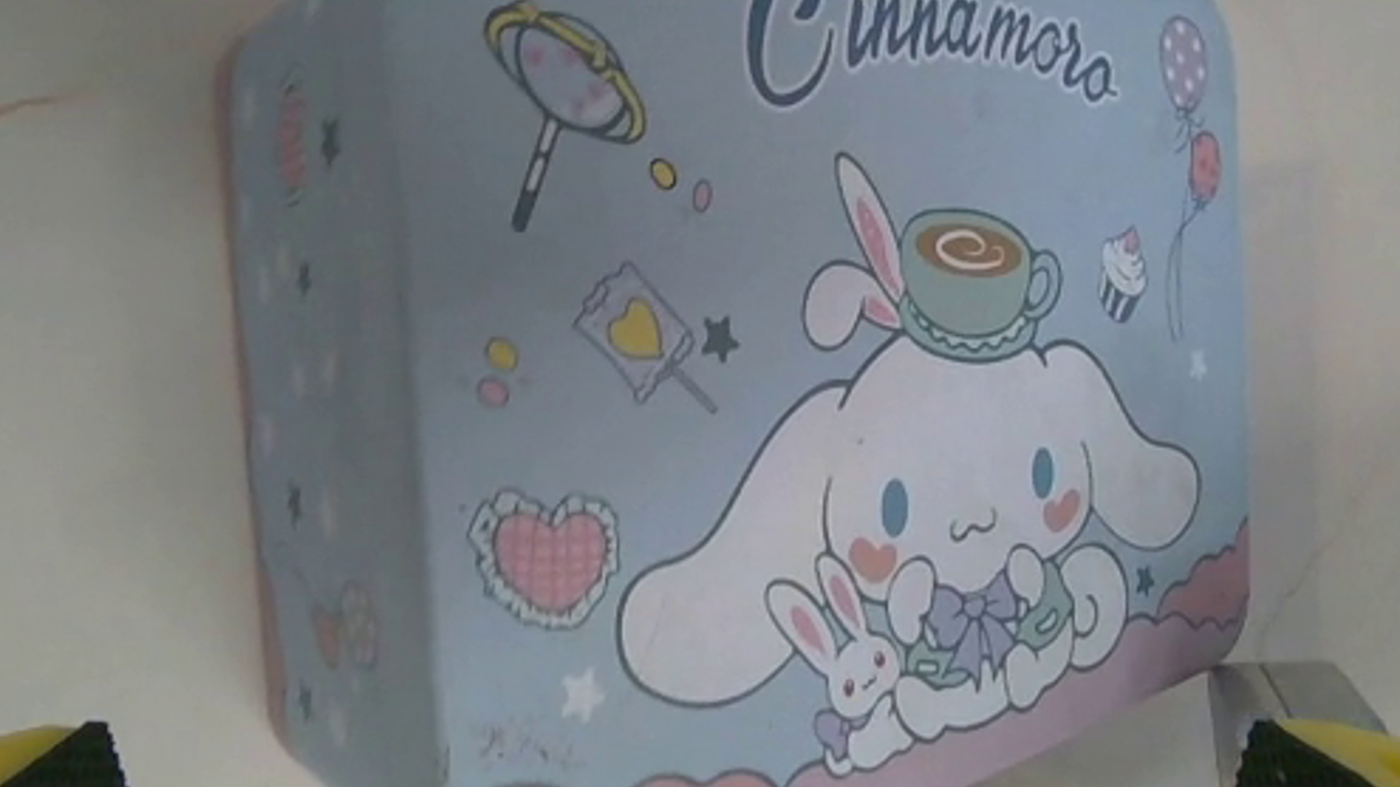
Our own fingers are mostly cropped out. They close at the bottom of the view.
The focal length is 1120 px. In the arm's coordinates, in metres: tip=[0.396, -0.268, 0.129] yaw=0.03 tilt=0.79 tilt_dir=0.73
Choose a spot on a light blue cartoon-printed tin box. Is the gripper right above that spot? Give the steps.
Light blue cartoon-printed tin box: at (765, 341)
Where the gripper would land: (474, 695)
Offset right in the image ≈ 0.041 m
Offset up in the image ≈ 0.040 m
Image right, in the arm's axes = (cos(yaw), sin(yaw)) = (cos(0.03), sin(0.03)) = (1.000, 0.030)
Image up, in the arm's axes = (-sin(yaw), cos(yaw)) = (-0.030, 1.000)
Move = offset right · image right + offset up · image up = 0.041 · (1.000, 0.030) + 0.040 · (-0.030, 1.000) = (0.040, 0.041) m
Goal = tip + move = (0.396, -0.268) + (0.040, 0.041) = (0.436, -0.227) m
Distance to move = √(0.040² + 0.041²) = 0.057 m
Lined up (within 0.02 m)? 0.057 ≥ 0.02, so no
